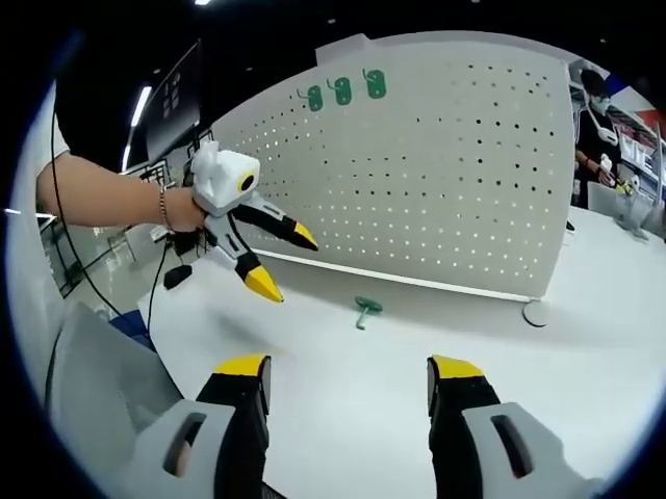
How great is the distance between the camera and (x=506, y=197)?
222 mm

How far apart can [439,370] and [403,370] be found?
0.161 m

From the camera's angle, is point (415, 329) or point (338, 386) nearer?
point (338, 386)

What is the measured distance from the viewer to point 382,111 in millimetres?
249

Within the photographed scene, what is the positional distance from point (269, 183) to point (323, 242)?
6.63 inches

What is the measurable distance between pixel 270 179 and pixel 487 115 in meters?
0.395

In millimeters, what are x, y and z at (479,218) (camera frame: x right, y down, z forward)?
(182, -50, 256)

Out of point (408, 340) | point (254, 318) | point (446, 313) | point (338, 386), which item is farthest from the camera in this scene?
point (254, 318)

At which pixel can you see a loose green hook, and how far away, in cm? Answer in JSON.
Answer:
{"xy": [366, 309], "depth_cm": 31.7}

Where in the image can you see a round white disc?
(537,312)

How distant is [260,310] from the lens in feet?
1.142

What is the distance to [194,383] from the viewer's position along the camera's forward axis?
213mm

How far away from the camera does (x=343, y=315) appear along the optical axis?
0.319 metres

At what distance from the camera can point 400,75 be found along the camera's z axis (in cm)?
20.9

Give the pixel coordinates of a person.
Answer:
[598, 114]

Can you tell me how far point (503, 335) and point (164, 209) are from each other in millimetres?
485

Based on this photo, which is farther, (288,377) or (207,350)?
(207,350)

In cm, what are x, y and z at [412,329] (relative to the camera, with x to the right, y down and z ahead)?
(9.1, 9.9, 27.5)

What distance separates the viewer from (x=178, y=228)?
23.5 centimetres

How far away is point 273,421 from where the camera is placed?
176 mm

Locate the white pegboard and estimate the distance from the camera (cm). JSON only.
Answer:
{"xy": [437, 177], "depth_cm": 26.0}
